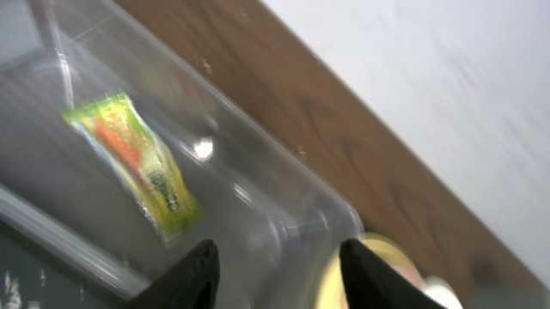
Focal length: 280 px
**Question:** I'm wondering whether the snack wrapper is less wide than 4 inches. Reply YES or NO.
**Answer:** YES

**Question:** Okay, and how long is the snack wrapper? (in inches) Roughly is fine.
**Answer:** 5 inches

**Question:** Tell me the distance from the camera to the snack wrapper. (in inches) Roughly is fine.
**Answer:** 9 inches

